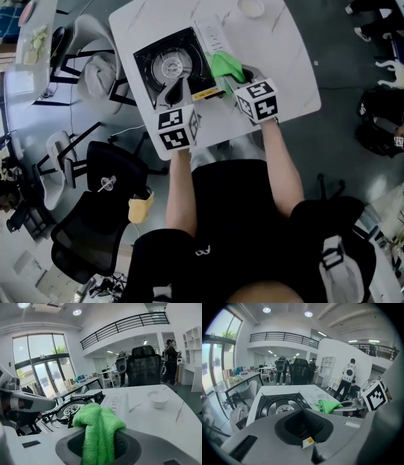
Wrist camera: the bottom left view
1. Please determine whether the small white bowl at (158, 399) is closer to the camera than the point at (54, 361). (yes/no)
Yes.
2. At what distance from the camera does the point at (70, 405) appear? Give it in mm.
252 mm.
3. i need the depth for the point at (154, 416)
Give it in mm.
176 mm.
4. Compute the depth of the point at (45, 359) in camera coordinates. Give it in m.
2.931 m.
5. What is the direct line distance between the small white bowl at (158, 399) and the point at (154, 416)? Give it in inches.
4.3 in.
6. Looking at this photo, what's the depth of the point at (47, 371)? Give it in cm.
308.1 cm.
